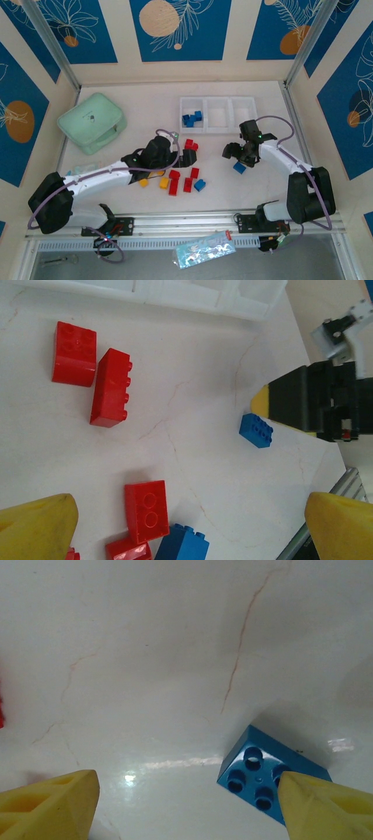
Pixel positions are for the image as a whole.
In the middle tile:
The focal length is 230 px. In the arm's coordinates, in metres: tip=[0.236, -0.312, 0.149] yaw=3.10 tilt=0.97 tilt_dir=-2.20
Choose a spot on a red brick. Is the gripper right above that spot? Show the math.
Red brick: pixel (146, 510)
Going straight down, the gripper lands at: (92, 499)
Gap right in the image ≈ 0.039 m
Gap up in the image ≈ -0.009 m
Image right, in the arm's axes = (cos(yaw), sin(yaw)) = (cos(3.10), sin(3.10)) = (-0.999, 0.042)
Image up, in the arm's axes = (-sin(yaw), cos(yaw)) = (-0.042, -0.999)
Move = gap right × image right + gap up × image up = 0.039 × (-0.999, 0.042) + (-0.009) × (-0.042, -0.999) = (-0.039, 0.011) m
Target = tip + move = (0.236, -0.312) + (-0.039, 0.011) = (0.197, -0.301) m
Length of the move = √((-0.039)² + 0.011²) = 0.041 m
Lined up (within 0.02 m)? 0.041 ≥ 0.02, so no
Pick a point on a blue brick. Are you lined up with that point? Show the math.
Blue brick: pixel (184, 545)
Going straight down, the gripper lands at: (92, 499)
Gap right in the image ≈ 0.074 m
Gap up in the image ≈ -0.040 m
Image right, in the arm's axes = (cos(yaw), sin(yaw)) = (cos(3.10), sin(3.10)) = (-0.999, 0.042)
Image up, in the arm's axes = (-sin(yaw), cos(yaw)) = (-0.042, -0.999)
Move = gap right × image right + gap up × image up = 0.074 × (-0.999, 0.042) + (-0.040) × (-0.042, -0.999) = (-0.072, 0.043) m
Target = tip + move = (0.236, -0.312) + (-0.072, 0.043) = (0.164, -0.269) m
Length of the move = √((-0.072)² + 0.043²) = 0.084 m
Lined up (within 0.02 m)? 0.084 ≥ 0.02, so no
